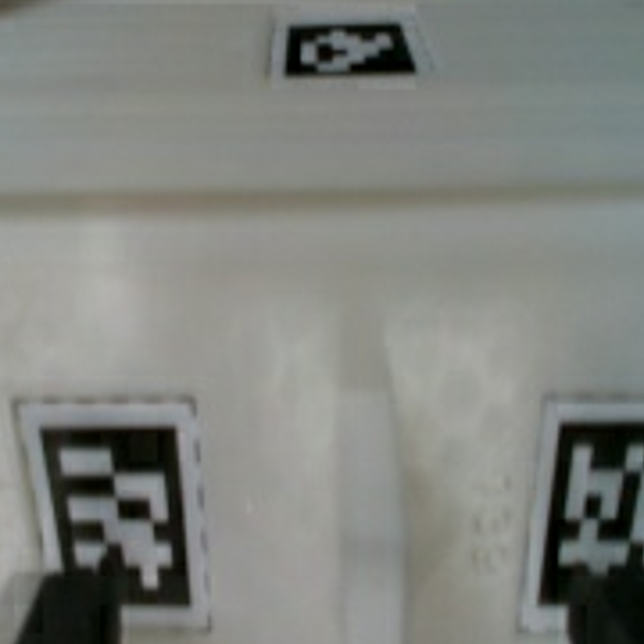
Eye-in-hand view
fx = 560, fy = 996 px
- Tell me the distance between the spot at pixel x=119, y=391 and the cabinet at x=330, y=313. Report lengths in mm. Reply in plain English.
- In the real scene, the spot at pixel x=119, y=391 and the cabinet at x=330, y=313 are separated by 29 mm, point to point.
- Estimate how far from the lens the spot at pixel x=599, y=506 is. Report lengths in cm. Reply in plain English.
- Along the camera's viewing axis, the spot at pixel x=599, y=506 is 8.2 cm out.
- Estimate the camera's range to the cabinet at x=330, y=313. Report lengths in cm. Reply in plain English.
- Measured from the camera, the cabinet at x=330, y=313 is 7.3 cm away.
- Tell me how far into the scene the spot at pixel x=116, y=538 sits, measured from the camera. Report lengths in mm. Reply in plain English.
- The spot at pixel x=116, y=538 sits 84 mm from the camera.
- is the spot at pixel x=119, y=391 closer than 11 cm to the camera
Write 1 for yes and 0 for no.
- 1
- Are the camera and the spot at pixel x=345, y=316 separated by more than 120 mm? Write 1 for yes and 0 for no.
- 0
